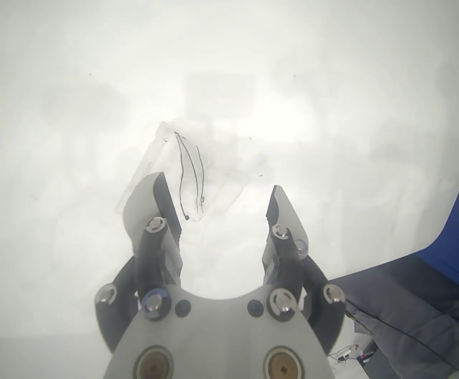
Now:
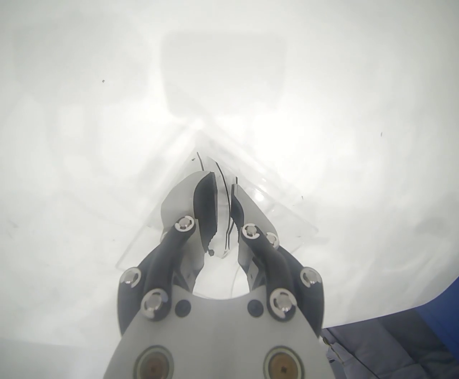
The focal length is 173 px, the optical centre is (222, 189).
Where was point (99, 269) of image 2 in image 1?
[106, 235]
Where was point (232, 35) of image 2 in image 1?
[162, 36]
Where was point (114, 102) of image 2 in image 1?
[97, 94]
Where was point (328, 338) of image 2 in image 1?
[350, 309]
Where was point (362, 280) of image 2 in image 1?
[339, 217]
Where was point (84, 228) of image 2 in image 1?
[89, 196]
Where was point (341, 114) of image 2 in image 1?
[253, 70]
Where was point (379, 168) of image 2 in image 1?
[303, 106]
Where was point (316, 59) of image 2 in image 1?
[221, 38]
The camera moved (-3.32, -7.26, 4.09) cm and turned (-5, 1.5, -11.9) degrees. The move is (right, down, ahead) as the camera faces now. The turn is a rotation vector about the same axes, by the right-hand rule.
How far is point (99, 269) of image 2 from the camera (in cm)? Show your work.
Match in image 1: (106, 235)
Lens distortion: too large to triangulate
Estimated depth ≈ 16.6 cm
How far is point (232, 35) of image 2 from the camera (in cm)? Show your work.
Match in image 1: (162, 36)
Lens distortion: too large to triangulate
Estimated depth ≈ 9.4 cm
